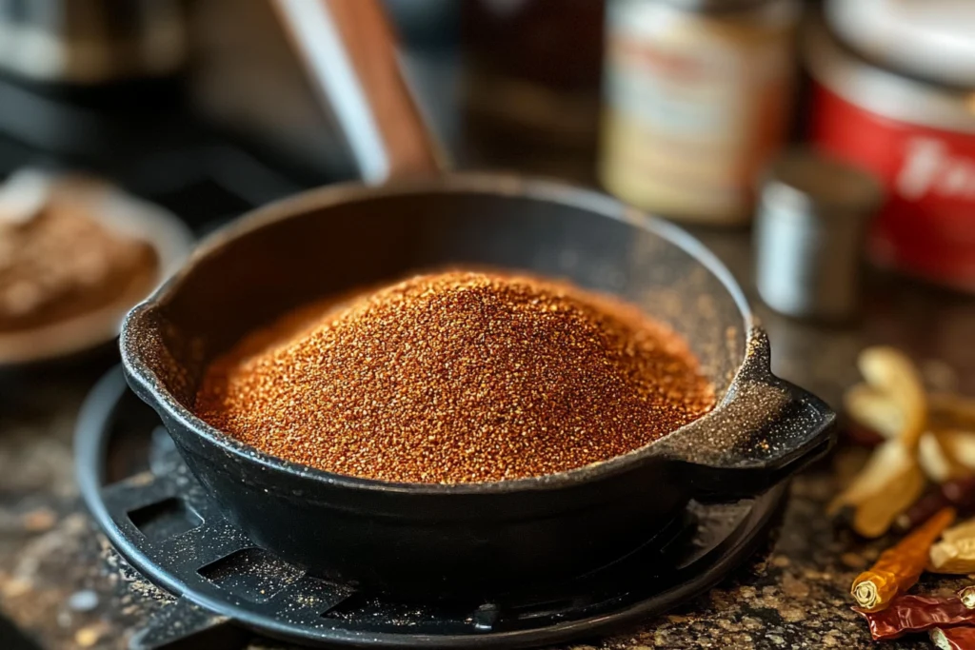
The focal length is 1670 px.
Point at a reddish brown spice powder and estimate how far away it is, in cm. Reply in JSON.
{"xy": [457, 381], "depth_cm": 41.6}
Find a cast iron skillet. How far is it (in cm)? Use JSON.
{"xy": [468, 512], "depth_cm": 38.1}
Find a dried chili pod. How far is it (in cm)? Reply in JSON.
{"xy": [899, 565], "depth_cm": 44.0}
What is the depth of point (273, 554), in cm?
41.9
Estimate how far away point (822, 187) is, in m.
0.578
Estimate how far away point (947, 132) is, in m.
0.577
